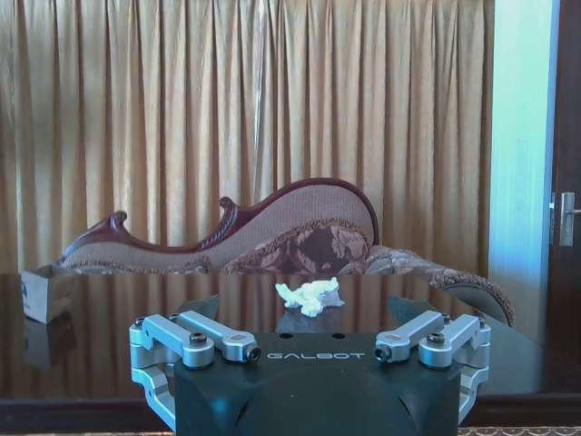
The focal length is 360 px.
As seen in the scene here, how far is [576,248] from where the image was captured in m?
1.53

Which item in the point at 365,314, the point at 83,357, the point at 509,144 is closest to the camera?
the point at 83,357

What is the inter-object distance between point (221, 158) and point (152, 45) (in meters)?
0.85

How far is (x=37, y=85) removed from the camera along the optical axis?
226.6 centimetres

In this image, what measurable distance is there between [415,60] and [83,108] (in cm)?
224.9

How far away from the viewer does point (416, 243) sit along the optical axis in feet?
8.08

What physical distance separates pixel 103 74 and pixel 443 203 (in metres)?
2.45

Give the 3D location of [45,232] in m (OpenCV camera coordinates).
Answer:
(-1.600, 0.081, 2.332)

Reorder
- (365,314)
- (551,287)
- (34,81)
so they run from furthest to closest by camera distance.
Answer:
1. (34,81)
2. (551,287)
3. (365,314)

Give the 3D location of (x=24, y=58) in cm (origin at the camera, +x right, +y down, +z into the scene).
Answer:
(-167.8, -103.5, 225.2)

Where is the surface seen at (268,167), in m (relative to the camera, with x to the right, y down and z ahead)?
(-0.123, -0.349, 2.367)

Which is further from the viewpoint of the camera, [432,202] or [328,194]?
[432,202]

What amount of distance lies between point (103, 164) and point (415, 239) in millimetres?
2168

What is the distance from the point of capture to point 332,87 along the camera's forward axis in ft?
7.92

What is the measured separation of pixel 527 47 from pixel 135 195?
2.38 meters

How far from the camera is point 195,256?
1781 millimetres

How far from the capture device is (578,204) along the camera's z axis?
4.988 feet

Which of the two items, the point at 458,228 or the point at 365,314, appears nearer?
the point at 365,314

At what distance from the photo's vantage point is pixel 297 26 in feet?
7.74

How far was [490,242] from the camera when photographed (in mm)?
2055

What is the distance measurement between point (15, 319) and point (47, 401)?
223 millimetres

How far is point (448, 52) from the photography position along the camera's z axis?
242.7 centimetres

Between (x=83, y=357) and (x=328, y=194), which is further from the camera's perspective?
(x=328, y=194)
